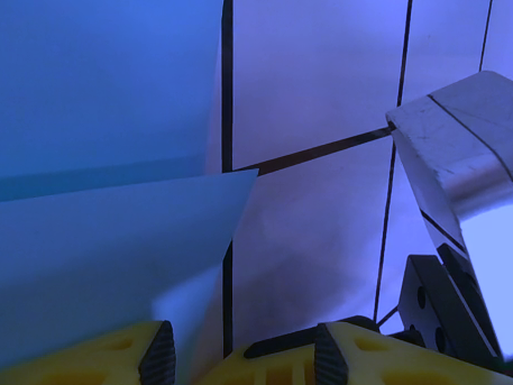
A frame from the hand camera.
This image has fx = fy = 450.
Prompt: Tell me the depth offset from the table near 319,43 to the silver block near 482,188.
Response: -70 mm

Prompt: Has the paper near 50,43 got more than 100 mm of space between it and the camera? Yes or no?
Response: no

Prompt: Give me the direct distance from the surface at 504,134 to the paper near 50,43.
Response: 78 mm

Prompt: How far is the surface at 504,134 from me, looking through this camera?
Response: 71 mm

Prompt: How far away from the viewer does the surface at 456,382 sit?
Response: 68 mm

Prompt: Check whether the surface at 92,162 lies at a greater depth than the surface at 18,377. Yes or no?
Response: yes

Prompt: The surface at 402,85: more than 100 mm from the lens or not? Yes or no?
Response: yes

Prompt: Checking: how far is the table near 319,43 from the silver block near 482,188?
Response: 84 mm

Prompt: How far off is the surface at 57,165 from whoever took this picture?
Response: 83 mm

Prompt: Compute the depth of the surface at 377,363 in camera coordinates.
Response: 73 mm

